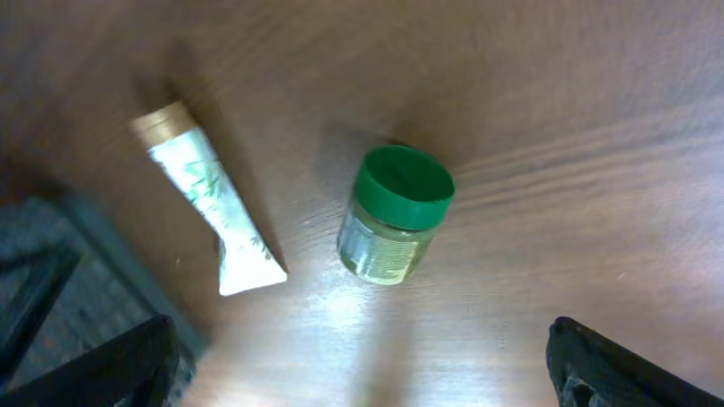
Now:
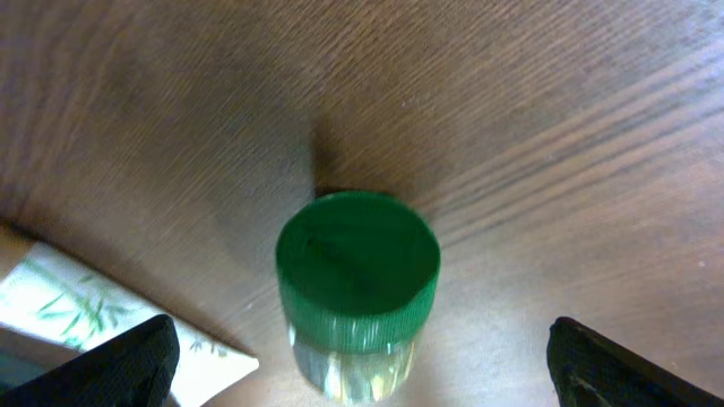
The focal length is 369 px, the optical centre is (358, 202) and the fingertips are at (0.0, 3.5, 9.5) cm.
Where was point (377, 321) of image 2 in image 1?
[418, 204]
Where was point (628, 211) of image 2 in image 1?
[580, 218]
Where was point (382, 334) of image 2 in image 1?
[420, 214]
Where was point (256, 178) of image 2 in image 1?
[362, 124]
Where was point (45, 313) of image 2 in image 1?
[189, 167]
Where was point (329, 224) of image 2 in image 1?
[397, 158]
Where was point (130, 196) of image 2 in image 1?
[277, 113]
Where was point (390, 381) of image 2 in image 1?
[402, 270]
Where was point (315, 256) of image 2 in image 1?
[384, 167]
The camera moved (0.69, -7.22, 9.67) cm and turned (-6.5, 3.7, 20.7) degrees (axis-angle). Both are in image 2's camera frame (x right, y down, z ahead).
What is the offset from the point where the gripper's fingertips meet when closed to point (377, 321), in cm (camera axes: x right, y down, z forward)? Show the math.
Match in image 1: (418, 204)
Lens distortion: small
Without the rotation = (418, 204) rotated by (6.5, -3.7, -20.7) degrees = (384, 146)
Shift in y = 146 - 321 = -175 px
Pixels from centre = 146 - 202 = -56 px
Depth = (focal length · move down - pixels from centre · move ahead) / shift = (369 · (-7.22) - (-56) · 9.67) / (-175) = (-2664.18 - (-541.52)) / (-175) = -2122.66 / (-175) = 12.1 cm
Right of the camera = (x - centre x) · depth / focal length = (377 - 358) · 12.1 / 369 = 0.6 cm
Down from the camera = (y - centre y) · depth / focal length = (321 - 202) · 12.1 / 369 = 3.9 cm
From the fingertips = (right, down, depth) - fingertips = (0.6, 3.9, 12.1) - (0.0, 3.5, 9.5) = (0.6, 0.4, 2.6) cm
Between the fingers? no
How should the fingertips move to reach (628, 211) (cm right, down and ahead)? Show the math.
Match in image 1: (580, 218)
Lens distortion: small
Without the rotation = (580, 218) rotated by (6.5, -3.7, -20.7) degrees = (536, 103)
Shift in y = 103 - 211 = -108 px
Pixels from centre = 103 - 202 = -99 px
Depth = (focal length · move down - pixels from centre · move ahead) / shift = (369 · (-7.22) - (-99) · 9.67) / (-108) = (-2664.18 - (-957.33)) / (-108) = -1706.85 / (-108) = 15.8 cm
Right of the camera = (x - centre x) · depth / focal length = (628 - 358) · 15.8 / 369 = 11.6 cm
Down from the camera = (y - centre y) · depth / focal length = (211 - 202) · 15.8 / 369 = 0.4 cm
From the fingertips = (right, down, depth) - fingertips = (11.6, 0.4, 15.8) - (0.0, 3.5, 9.5) = (11.6, -3.1, 6.3) cm
Between the fingers? no
